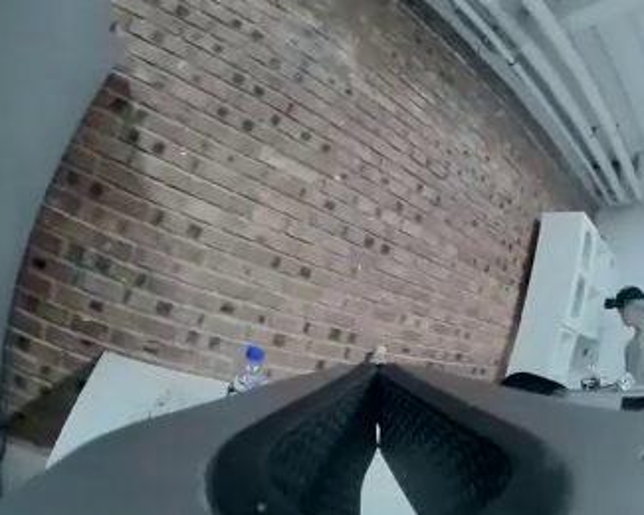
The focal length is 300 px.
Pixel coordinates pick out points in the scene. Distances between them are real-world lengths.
Query: distance from the spot at (514, 121) to the spot at (391, 145)?
Result: 97.8 centimeters
Query: What's the distance from my viewpoint to the spot at (327, 159)?
Result: 97.1 centimeters
Query: Let me know the depth of the spot at (298, 127).
Result: 91.6 centimeters
Query: Depth check: which is nearer the camera, the spot at (514, 121) or the spot at (355, 165)?
Result: the spot at (355, 165)
Query: Depth reading at the spot at (320, 276)?
Result: 100.4 centimeters
Query: How far apart are the spot at (355, 165) and the spot at (320, 276) in real space, point to point?
Result: 40.7 centimeters
